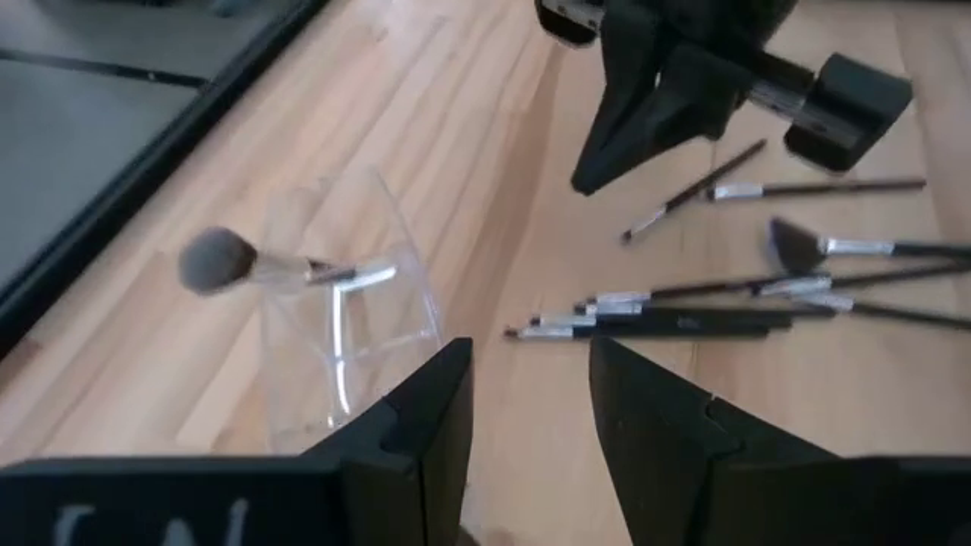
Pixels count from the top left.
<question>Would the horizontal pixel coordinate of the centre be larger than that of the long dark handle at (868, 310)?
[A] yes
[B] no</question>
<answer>B</answer>
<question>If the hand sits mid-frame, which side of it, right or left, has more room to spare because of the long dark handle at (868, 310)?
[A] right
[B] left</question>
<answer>B</answer>
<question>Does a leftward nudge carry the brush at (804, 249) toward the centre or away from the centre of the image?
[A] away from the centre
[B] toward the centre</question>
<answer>B</answer>
